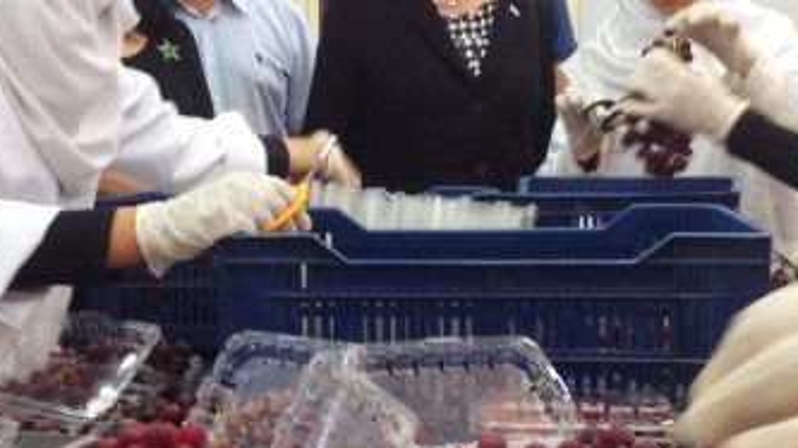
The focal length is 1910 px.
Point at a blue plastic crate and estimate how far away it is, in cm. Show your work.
Pixel: (514, 286)
Edges: (216, 281), (768, 291)
Size in the image = √((768 − 216)² + (291 − 281)²) = 552 px
Physical size ≈ 50.0 cm
Depth = focal length × physical size / size in the image = 1910 × 50.0 / 552 = 173.0 cm
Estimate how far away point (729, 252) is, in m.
1.659
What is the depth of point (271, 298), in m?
1.794
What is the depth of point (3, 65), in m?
2.030
